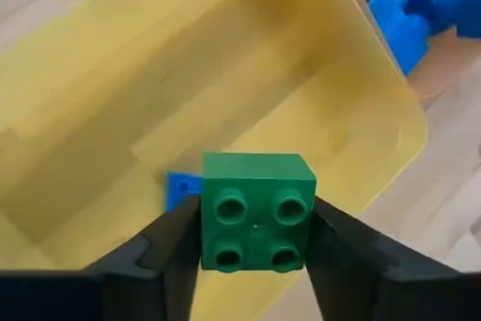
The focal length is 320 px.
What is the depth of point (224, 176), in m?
0.09
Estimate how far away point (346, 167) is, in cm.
25.1
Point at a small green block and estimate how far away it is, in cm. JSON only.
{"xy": [258, 186], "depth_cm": 8.8}
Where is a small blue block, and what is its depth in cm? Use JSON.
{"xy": [184, 182], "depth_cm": 20.5}
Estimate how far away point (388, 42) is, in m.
0.24
